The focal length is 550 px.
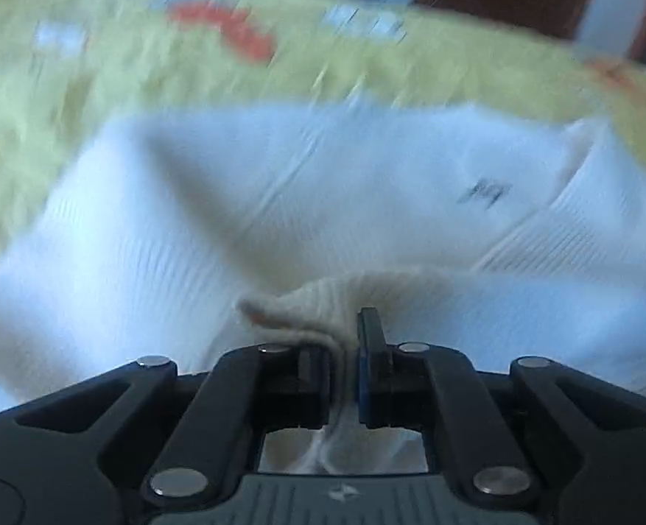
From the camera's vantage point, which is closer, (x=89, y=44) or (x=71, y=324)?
(x=71, y=324)

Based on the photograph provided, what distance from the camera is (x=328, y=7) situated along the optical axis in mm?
584

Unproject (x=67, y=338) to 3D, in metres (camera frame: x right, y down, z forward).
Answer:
(-0.107, 0.034, 0.213)

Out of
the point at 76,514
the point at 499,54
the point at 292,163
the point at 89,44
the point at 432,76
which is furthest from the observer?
the point at 499,54

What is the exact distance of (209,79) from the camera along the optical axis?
394 millimetres

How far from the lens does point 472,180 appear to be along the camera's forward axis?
1.225 ft

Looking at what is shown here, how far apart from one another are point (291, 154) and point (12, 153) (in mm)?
173

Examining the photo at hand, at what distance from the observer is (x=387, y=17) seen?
60.7 cm

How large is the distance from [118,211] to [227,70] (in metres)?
0.228

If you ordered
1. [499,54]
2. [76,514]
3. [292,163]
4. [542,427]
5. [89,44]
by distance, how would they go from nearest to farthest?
[76,514] < [542,427] < [292,163] < [89,44] < [499,54]

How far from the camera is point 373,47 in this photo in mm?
522

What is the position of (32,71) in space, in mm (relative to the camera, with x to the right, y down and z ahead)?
(-204, -126, 328)

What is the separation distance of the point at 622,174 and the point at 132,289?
36.2cm

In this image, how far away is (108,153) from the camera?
0.823ft

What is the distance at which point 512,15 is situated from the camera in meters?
2.273

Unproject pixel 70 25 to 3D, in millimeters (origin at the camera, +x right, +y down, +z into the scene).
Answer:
(-220, -196, 406)

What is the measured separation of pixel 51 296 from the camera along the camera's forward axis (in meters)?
0.227

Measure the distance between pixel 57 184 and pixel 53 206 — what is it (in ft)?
0.062

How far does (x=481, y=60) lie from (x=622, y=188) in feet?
0.870

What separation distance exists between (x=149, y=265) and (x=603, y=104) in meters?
0.587

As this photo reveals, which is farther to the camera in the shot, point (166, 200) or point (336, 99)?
point (336, 99)

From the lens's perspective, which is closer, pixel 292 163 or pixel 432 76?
pixel 292 163

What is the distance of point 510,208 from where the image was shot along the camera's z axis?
36.1 cm
